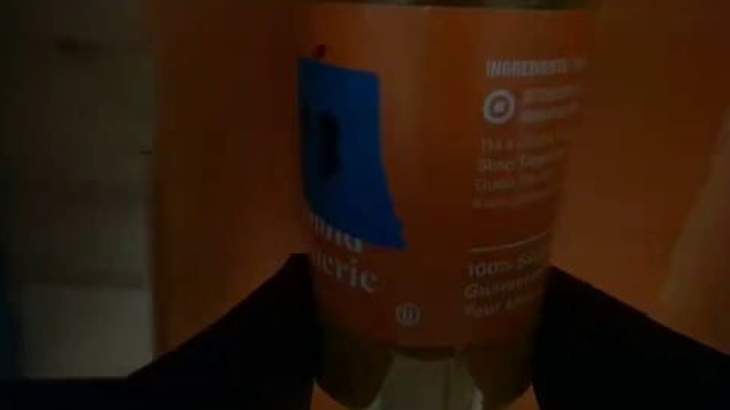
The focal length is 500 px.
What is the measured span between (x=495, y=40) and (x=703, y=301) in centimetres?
11.8

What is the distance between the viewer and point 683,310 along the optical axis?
0.453 feet

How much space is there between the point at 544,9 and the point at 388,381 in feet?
0.20

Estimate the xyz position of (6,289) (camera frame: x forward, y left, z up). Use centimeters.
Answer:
(14.3, 10.1, -2.4)

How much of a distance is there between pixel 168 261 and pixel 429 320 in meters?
0.09

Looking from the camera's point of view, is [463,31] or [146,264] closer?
[463,31]

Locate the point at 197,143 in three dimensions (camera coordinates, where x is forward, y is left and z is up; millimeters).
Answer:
(126, 42, 15)

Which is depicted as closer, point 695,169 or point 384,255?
point 384,255

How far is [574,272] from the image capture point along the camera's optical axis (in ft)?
0.45

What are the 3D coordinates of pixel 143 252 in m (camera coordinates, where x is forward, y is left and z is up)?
(0.139, 0.061, -0.013)

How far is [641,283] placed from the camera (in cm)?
13.6

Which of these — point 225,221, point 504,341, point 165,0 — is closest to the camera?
point 504,341

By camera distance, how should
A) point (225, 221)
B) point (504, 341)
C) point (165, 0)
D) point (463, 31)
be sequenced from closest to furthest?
point (463, 31) → point (504, 341) → point (165, 0) → point (225, 221)

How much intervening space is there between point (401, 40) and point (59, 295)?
0.13 meters

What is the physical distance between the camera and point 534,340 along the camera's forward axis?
8.8 cm

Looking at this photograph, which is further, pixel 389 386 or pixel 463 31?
pixel 389 386

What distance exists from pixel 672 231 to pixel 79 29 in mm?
157

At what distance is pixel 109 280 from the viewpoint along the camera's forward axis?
0.471 ft

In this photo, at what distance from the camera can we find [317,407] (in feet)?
0.51

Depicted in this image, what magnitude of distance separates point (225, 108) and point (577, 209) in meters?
0.09

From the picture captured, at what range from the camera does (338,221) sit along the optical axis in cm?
7.6

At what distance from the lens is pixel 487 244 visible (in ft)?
0.24

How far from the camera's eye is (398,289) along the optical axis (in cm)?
7.5
